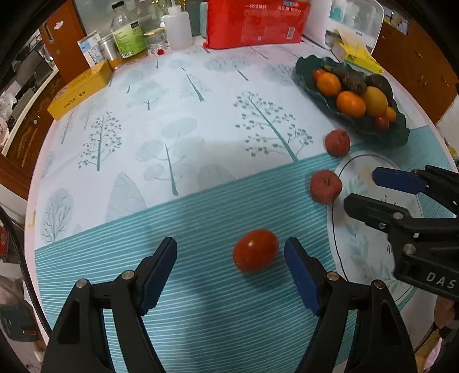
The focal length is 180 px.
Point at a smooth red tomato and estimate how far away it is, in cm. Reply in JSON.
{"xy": [255, 250], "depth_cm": 11.5}
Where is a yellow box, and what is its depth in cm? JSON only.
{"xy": [101, 70], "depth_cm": 23.8}
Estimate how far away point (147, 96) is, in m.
0.23
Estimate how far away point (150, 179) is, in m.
0.17
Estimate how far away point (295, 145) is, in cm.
18.1
